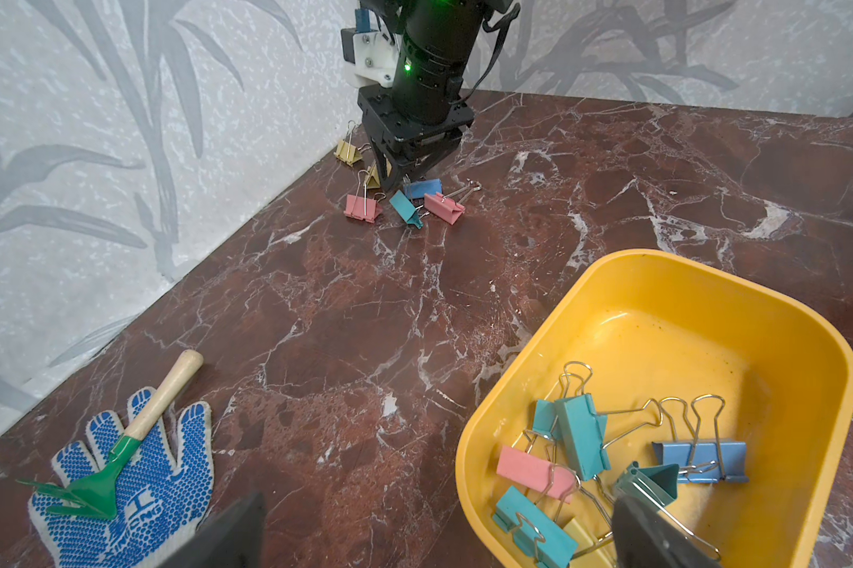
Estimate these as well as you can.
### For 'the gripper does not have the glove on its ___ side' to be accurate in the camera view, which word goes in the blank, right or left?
Right

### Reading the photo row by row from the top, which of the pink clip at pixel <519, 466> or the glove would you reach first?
The pink clip

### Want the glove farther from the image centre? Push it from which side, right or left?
Right

